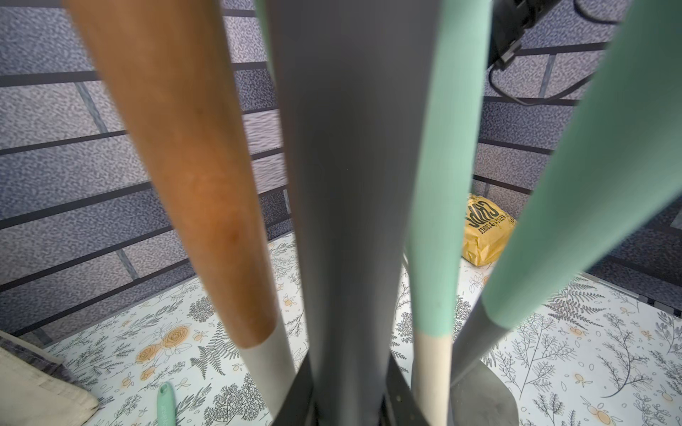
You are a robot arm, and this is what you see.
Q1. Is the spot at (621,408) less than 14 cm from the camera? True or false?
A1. false

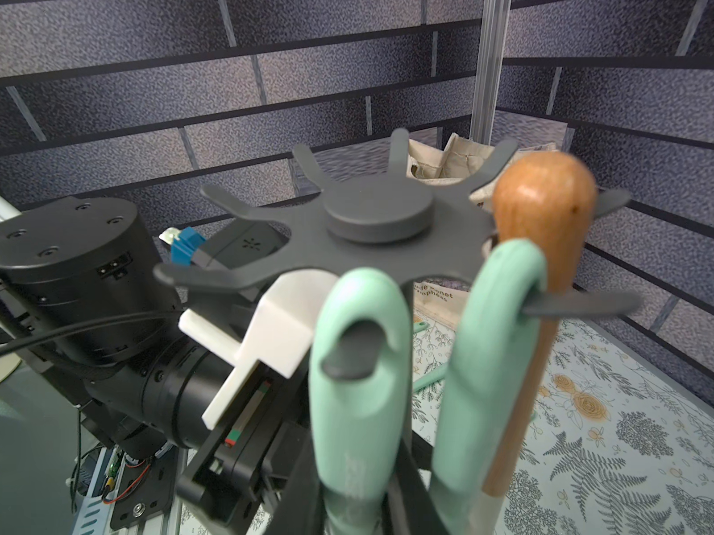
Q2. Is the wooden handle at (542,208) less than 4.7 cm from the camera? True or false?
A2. false

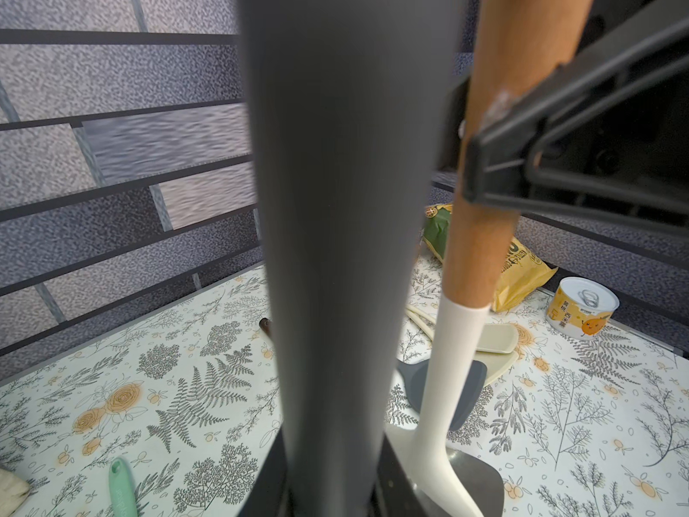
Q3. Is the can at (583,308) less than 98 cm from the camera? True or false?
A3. true

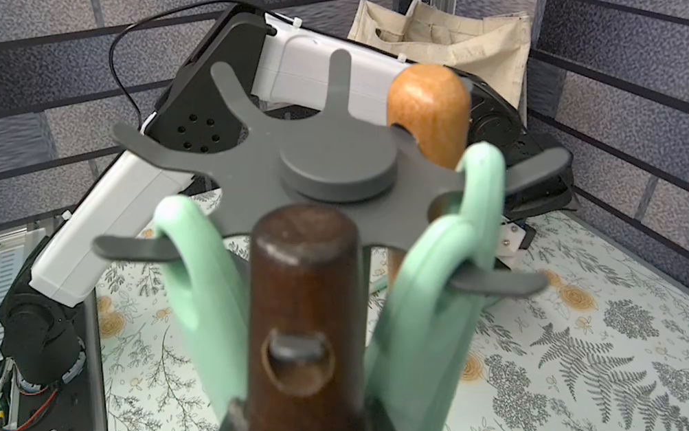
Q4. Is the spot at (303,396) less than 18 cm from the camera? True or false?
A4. true

